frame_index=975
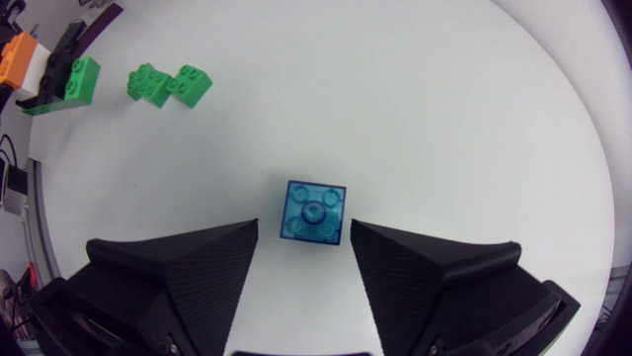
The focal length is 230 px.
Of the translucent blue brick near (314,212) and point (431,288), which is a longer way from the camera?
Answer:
The translucent blue brick near (314,212)
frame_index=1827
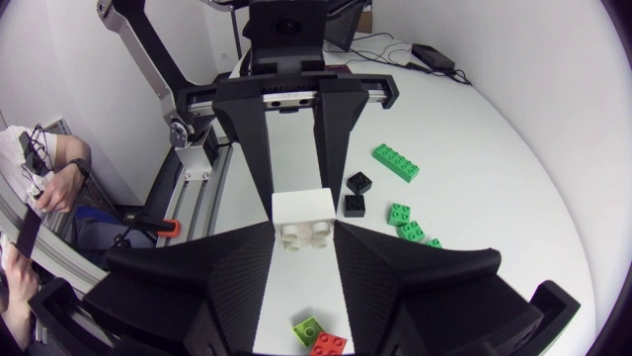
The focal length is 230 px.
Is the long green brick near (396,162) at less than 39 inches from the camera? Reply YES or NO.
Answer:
YES
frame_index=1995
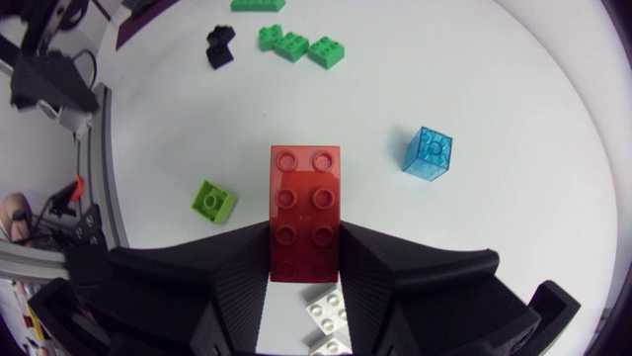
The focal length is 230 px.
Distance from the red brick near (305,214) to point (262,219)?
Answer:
About 4.5 inches
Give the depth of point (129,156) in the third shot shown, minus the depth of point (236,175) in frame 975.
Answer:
3.2 inches
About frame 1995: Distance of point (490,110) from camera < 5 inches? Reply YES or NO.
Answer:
NO
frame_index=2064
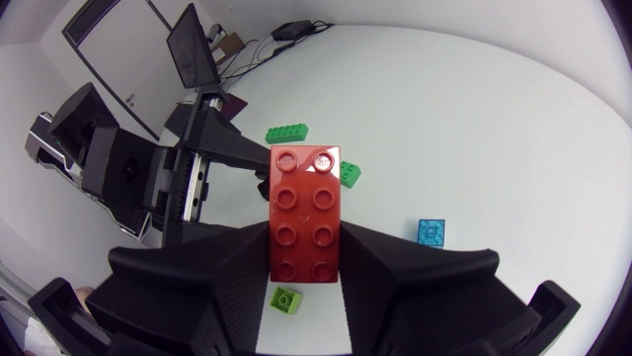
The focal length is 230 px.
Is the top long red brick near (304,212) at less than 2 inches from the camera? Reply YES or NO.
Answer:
NO
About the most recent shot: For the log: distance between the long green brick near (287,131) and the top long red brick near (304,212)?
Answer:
About 15.2 inches
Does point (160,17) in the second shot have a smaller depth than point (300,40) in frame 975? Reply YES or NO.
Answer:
NO
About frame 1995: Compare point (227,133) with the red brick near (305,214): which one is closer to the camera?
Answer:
The red brick near (305,214)
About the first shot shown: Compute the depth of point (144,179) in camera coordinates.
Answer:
About 6.6 inches
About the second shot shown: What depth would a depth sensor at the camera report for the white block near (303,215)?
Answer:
About 4.3 inches
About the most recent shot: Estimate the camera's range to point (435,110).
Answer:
About 13.8 inches
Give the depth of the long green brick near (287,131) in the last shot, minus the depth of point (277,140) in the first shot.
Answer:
11.7 inches
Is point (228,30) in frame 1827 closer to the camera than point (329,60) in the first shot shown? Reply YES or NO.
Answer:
NO
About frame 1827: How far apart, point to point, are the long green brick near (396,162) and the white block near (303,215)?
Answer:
About 13.3 inches
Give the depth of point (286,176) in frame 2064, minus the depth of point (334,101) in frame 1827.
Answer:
-1.3 inches
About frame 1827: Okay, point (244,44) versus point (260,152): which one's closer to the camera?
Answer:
Point (260,152)
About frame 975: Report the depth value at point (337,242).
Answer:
About 4.3 inches
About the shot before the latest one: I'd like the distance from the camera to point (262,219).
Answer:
About 7.9 inches
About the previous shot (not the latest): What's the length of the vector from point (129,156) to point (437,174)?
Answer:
About 14.7 inches
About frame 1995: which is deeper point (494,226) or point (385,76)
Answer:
Point (385,76)
